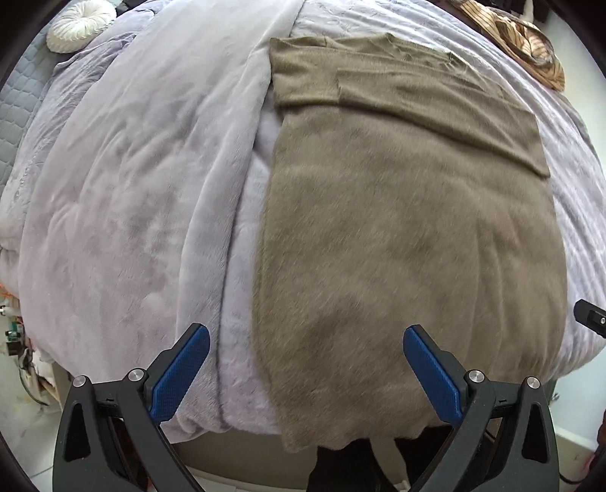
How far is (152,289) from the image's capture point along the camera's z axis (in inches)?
7.04

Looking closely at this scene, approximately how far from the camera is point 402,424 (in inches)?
6.11

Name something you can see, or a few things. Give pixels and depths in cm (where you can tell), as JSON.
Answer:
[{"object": "lilac plush blanket", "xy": [132, 211], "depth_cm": 19.0}, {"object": "striped brown garment", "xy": [526, 41]}, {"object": "olive-brown knit sweater", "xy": [409, 226], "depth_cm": 18.3}, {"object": "round white cushion", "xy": [81, 27]}]

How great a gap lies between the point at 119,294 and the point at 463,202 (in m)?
0.347

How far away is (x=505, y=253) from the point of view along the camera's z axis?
17.2cm

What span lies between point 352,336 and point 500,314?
151mm

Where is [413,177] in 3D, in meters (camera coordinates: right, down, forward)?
(0.102, -0.073, 0.194)

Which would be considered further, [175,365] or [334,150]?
[334,150]

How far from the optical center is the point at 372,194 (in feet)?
0.635

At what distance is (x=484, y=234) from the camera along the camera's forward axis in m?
0.174

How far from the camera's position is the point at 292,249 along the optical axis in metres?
0.182

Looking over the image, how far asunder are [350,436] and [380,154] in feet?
0.852

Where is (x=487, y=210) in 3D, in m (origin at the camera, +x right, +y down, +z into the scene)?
(0.185, -0.046, 0.182)

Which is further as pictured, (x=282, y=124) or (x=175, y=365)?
(x=282, y=124)

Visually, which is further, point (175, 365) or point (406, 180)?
point (406, 180)

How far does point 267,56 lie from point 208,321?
317 millimetres

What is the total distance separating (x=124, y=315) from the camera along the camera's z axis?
0.172 m

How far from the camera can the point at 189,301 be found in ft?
0.563
